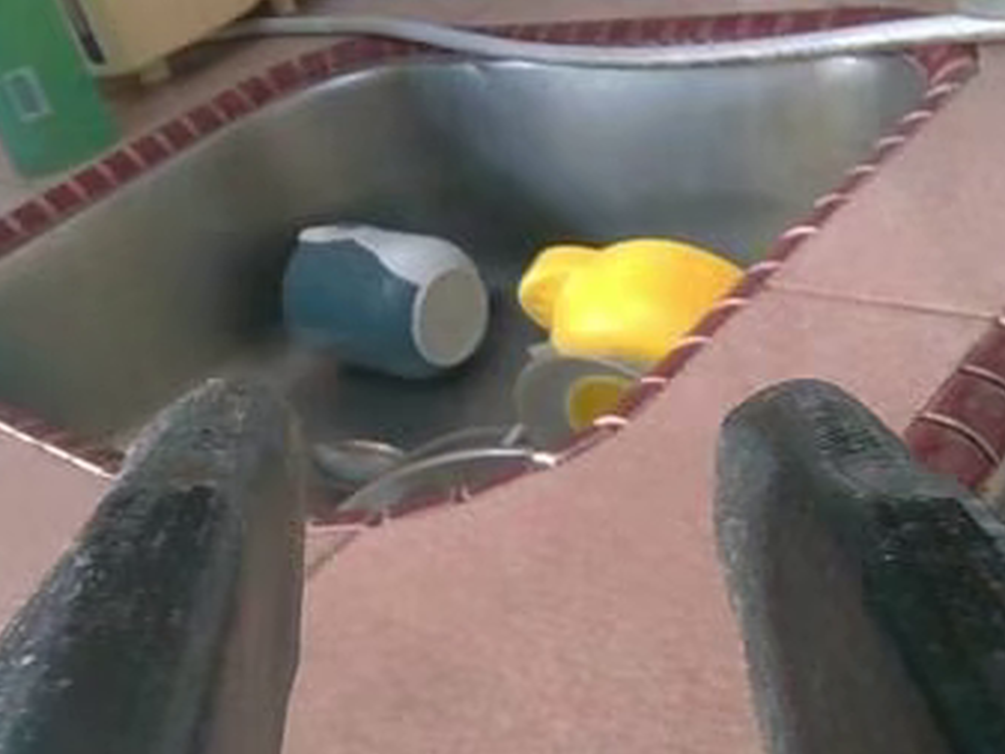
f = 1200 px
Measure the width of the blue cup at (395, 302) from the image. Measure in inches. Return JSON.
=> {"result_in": 2.8}
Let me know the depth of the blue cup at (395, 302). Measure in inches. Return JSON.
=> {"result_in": 24.4}
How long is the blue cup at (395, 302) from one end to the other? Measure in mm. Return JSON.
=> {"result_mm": 113}
